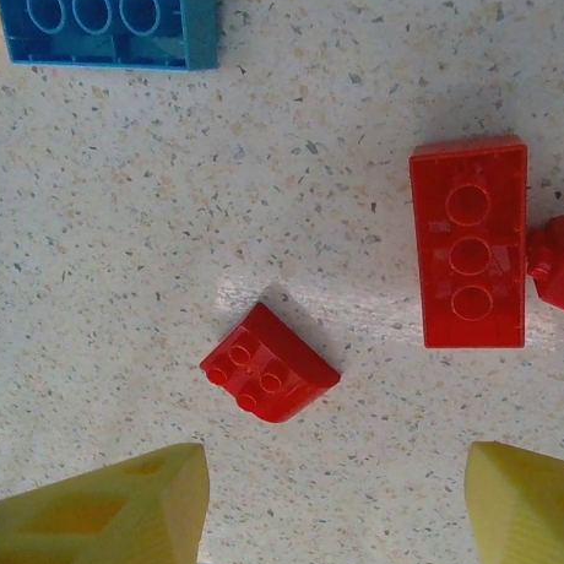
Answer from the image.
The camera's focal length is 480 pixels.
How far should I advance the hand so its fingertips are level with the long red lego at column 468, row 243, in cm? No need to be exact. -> That'd be 7 centimetres.
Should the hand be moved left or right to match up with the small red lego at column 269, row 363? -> Left, no doubt.
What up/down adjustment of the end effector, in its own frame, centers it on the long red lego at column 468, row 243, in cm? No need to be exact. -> The up/down offset of the long red lego at column 468, row 243 from the tool axis, in the gripper's frame, is 2 centimetres up.
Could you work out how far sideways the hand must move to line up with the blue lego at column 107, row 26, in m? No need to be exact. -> Roughly 0.07 metres left for the blue lego at column 107, row 26.
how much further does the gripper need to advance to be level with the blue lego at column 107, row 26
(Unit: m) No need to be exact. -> Close to 0.09 metres.
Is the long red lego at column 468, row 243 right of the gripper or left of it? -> Right!
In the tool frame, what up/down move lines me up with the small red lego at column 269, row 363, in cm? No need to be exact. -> In the tool frame, the vertical correction needed to align with the small red lego at column 269, row 363 is 4 centimetres down.
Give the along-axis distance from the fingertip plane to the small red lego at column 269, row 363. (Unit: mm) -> Around 86 millimetres to go.
